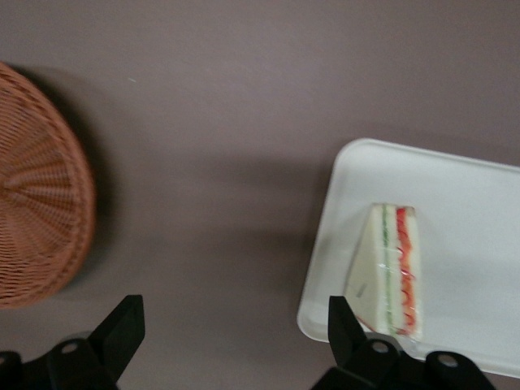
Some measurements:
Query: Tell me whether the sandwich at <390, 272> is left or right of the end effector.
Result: right
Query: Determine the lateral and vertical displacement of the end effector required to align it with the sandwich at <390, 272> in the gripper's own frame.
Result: 14.3 cm to the right / 4.8 cm down
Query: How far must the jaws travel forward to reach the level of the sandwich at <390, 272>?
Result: ~15.0 cm
